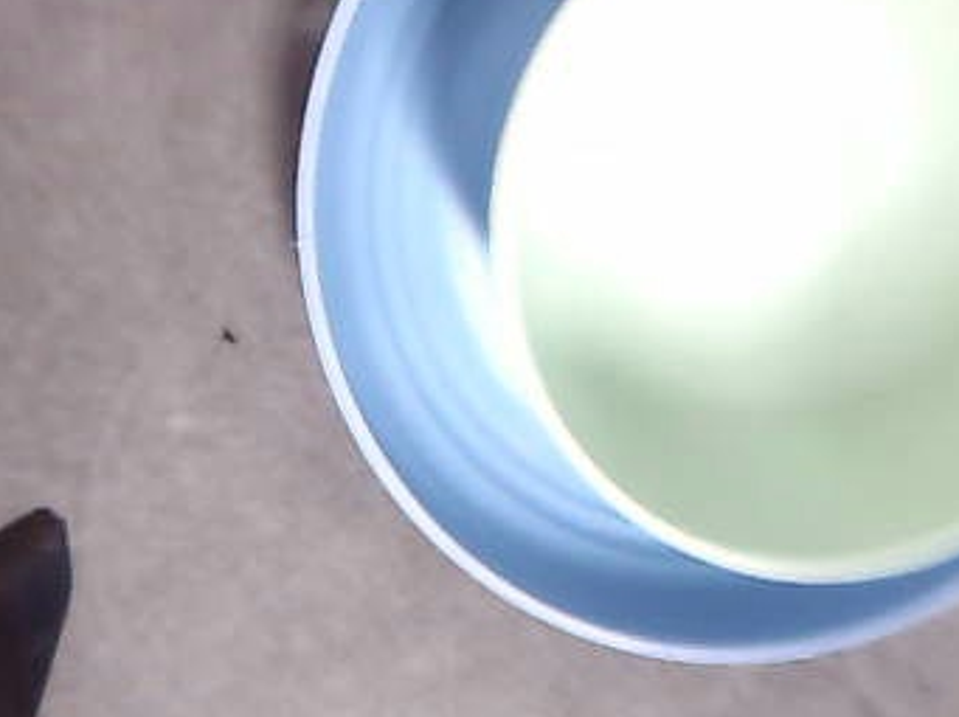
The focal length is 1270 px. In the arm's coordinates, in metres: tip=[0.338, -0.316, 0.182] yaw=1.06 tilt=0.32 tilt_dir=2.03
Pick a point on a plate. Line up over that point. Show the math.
Plate: at (417, 203)
Spot straight below the gripper: (423, 305)
Error right in the picture ≈ -0.001 m
Error up in the picture ≈ 0.022 m
Picture right, in the arm's axes = (cos(yaw), sin(yaw)) = (cos(1.06), sin(1.06)) = (0.489, 0.872)
Picture up, in the arm's axes = (-sin(yaw), cos(yaw)) = (-0.872, 0.489)
Move = error right · picture right + error up · picture up = -0.001 · (0.489, 0.872) + 0.022 · (-0.872, 0.489) = (-0.020, 0.010) m
New position = tip + move = (0.338, -0.316) + (-0.020, 0.010) = (0.318, -0.306) m
Length of the move = √((-0.020)² + 0.010²) = 0.022 m
Lined up already (within 0.02 m)? 0.022 ≥ 0.02, so no
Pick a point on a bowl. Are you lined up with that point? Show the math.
Bowl: at (850, 189)
Spot straight below the gripper: (423, 305)
Error right in the picture ≈ 0.098 m
Error up in the picture ≈ 0.023 m
Picture right, in the arm's axes = (cos(yaw), sin(yaw)) = (cos(1.06), sin(1.06)) = (0.489, 0.872)
Picture up, in the arm's axes = (-sin(yaw), cos(yaw)) = (-0.872, 0.489)
Move = error right · picture right + error up · picture up = 0.098 · (0.489, 0.872) + 0.023 · (-0.872, 0.489) = (0.028, 0.097) m
New position = tip + move = (0.338, -0.316) + (0.028, 0.097) = (0.366, -0.219) m
Length of the move = √(0.028² + 0.097²) = 0.101 m
Lined up (within 0.02 m)? 0.101 ≥ 0.02, so no
